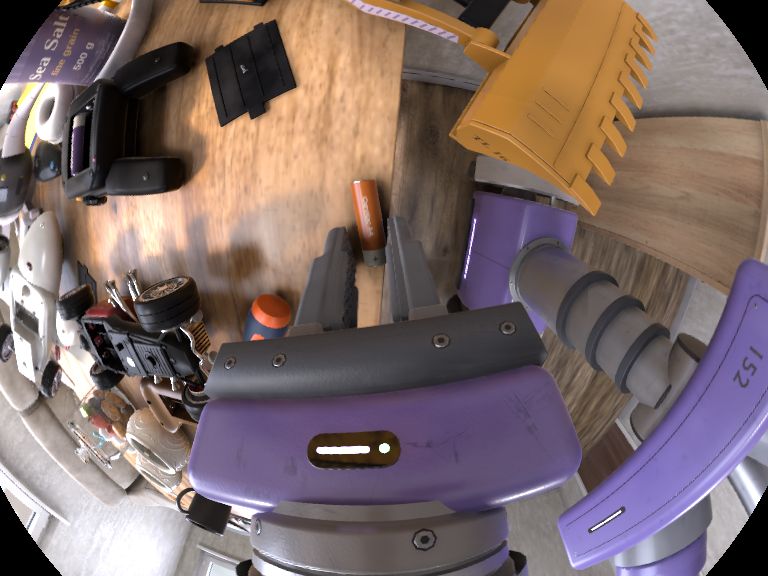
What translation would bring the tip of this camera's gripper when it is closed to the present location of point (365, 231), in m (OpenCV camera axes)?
(-0.002, -0.004, -0.012)

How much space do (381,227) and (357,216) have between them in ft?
0.048

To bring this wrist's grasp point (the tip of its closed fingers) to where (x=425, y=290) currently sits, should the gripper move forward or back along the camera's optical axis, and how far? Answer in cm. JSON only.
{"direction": "back", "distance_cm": 6.0}

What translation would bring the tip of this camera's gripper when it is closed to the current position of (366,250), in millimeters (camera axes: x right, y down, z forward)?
(-2, 6, -7)

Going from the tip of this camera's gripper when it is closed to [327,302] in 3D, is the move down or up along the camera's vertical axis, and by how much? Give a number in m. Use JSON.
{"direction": "down", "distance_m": 0.032}

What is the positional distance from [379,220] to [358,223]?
0.012m

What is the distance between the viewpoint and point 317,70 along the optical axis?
11.2cm

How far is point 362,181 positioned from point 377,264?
0.047 metres

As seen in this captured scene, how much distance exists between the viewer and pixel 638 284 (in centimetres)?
97.4

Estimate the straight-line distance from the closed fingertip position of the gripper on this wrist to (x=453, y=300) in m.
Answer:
0.764

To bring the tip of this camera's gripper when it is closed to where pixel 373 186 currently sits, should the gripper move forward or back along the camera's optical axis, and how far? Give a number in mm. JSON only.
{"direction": "back", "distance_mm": 20}

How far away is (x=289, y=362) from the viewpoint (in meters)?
0.064

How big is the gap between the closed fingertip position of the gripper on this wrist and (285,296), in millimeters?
71

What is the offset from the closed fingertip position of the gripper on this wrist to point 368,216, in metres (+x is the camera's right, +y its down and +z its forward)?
(-0.001, -0.011, -0.016)

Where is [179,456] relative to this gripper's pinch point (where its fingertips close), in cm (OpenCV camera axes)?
(-26.4, 25.0, 6.6)

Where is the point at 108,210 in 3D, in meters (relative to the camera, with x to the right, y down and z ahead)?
(-0.257, -0.072, 0.136)

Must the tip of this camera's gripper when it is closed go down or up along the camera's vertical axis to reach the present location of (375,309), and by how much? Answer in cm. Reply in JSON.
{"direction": "down", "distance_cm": 4.1}

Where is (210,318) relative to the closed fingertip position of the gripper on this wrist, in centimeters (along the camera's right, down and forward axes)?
(-13.3, 5.1, 2.7)

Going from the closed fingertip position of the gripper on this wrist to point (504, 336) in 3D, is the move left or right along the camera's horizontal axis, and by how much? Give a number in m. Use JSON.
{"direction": "right", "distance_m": 0.038}

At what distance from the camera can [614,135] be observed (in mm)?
66
